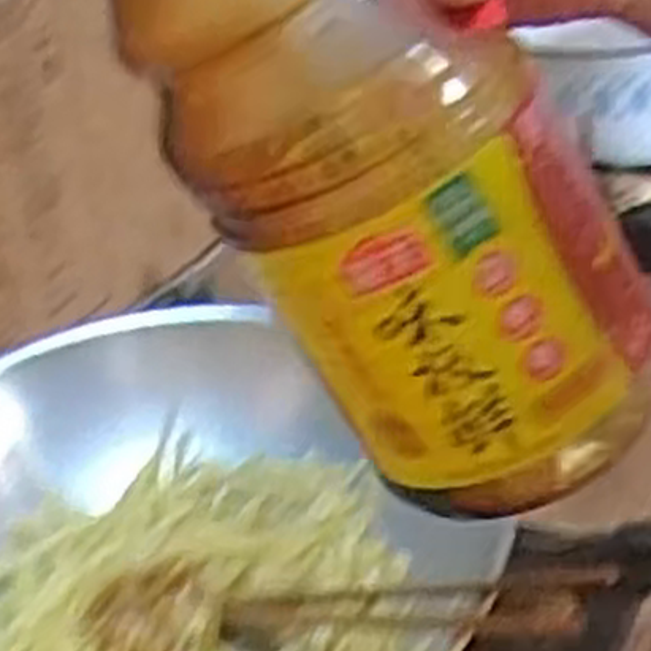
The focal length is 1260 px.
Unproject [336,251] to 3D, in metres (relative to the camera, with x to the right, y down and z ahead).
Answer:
(0.003, -0.021, 0.354)

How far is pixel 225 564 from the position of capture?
2.129ft

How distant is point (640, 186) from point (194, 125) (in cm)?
69.6

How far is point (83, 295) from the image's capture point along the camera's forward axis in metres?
0.98

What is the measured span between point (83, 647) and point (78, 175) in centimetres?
45.3

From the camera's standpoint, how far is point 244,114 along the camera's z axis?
1.120 feet

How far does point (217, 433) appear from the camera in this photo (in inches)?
28.39

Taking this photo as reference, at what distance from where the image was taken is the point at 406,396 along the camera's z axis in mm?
388

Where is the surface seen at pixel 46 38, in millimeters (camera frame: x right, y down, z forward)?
(-189, -195, 849)

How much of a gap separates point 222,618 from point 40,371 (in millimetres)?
172

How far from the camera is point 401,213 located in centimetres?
35.0

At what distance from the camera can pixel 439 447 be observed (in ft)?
1.30

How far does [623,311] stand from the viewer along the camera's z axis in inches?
15.44

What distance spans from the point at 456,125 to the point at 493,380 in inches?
3.08

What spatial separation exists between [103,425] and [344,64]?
402mm

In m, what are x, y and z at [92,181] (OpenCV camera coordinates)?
(-0.177, -0.110, 0.959)

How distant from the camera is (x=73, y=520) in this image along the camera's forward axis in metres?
0.69

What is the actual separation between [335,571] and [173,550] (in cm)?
8.6
